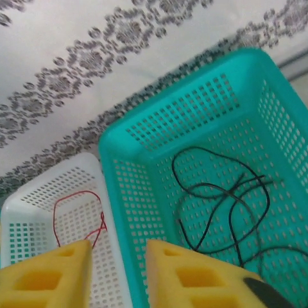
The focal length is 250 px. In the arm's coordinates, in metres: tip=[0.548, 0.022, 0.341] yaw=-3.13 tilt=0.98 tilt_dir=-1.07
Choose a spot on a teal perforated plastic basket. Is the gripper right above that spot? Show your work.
Teal perforated plastic basket: at (194, 128)
Going straight down, the gripper lands at: (254, 253)
Offset right in the picture ≈ -0.052 m
Offset up in the picture ≈ 0.196 m
Picture right, in the arm's axes = (cos(yaw), sin(yaw)) = (cos(-3.13), sin(-3.13)) = (-1.000, -0.012)
Picture up, in the arm's axes = (-sin(yaw), cos(yaw)) = (0.012, -1.000)
Move = offset right × picture right + offset up × picture up = -0.052 × (-1.000, -0.012) + 0.196 × (0.012, -1.000) = (0.054, -0.195) m
Target = tip + move = (0.548, 0.022) + (0.054, -0.195) = (0.602, -0.173) m
Distance to move = √(0.054² + (-0.195)²) = 0.202 m
Lined up (within 0.02 m)? 0.202 ≥ 0.02, so no
